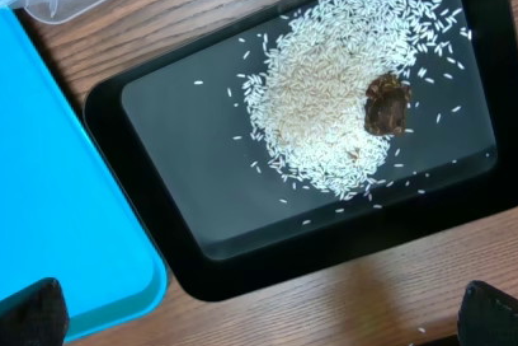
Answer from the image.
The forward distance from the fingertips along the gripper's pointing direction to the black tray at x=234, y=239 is 8 in.
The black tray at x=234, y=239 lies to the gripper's left.
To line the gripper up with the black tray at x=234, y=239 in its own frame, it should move 1 in to the left and 6 in down.
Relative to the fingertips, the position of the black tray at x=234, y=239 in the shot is higher.
